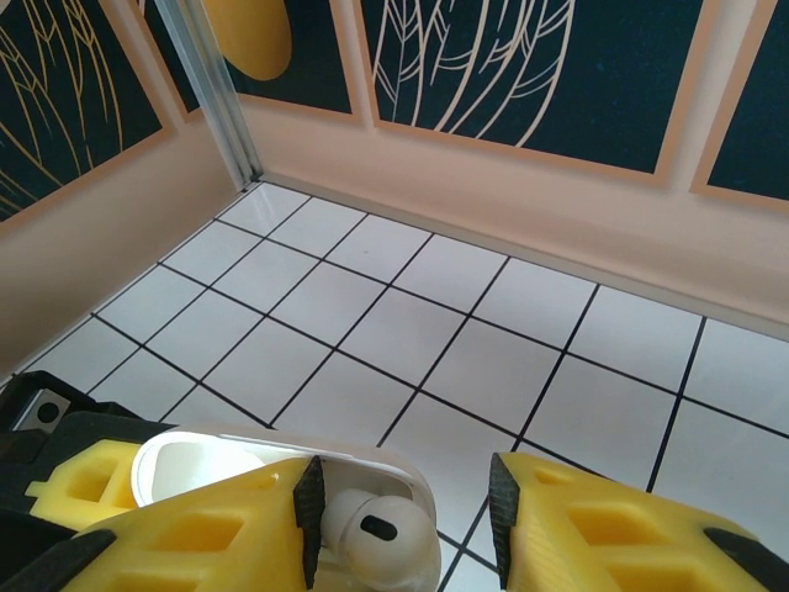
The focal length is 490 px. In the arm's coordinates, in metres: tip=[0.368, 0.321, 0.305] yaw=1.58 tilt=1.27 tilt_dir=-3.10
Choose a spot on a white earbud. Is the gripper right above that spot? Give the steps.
White earbud: pixel (382, 537)
Where the gripper would land: (404, 480)
Offset right in the picture ≈ -0.004 m
Offset up in the picture ≈ -0.010 m
Picture right, in the arm's axes = (cos(yaw), sin(yaw)) = (cos(1.58), sin(1.58)) = (-0.009, 1.000)
Picture up, in the arm's axes = (-sin(yaw), cos(yaw)) = (-1.000, -0.009)
Move = offset right × picture right + offset up × picture up = -0.004 × (-0.009, 1.000) + (-0.010) × (-1.000, -0.009) = (0.010, -0.004) m
Target = tip + move = (0.368, 0.321) + (0.010, -0.004) = (0.378, 0.317) m
Distance to move = √(0.010² + (-0.004)²) = 0.011 m
Lined up (within 0.02 m)? 0.011 < 0.02, so yes
